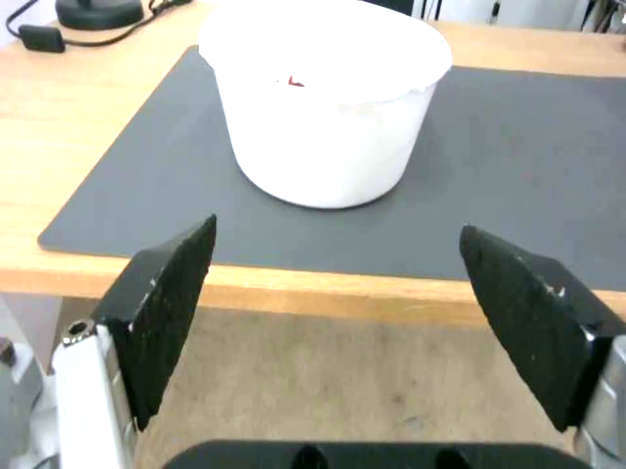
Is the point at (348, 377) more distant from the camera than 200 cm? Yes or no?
No
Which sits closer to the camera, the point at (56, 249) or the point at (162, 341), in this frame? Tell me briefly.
The point at (162, 341) is closer.
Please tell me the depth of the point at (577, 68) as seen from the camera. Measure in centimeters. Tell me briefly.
It's roughly 58.8 cm from the lens.
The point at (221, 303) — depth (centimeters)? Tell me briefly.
Around 24.6 cm.
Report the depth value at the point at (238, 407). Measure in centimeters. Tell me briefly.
I'd estimate 98.7 cm.
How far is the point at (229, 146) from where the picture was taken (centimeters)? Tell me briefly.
It's about 34.8 cm away.
